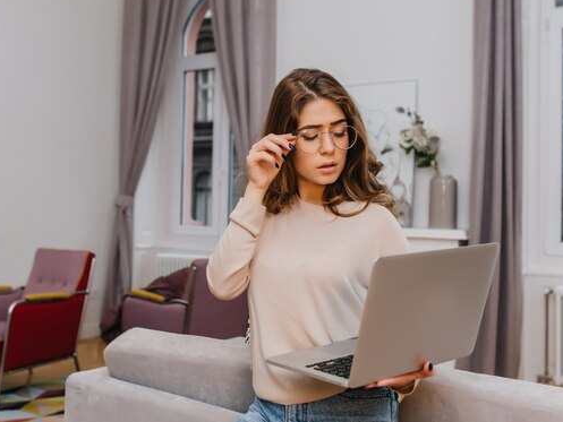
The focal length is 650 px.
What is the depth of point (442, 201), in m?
4.227
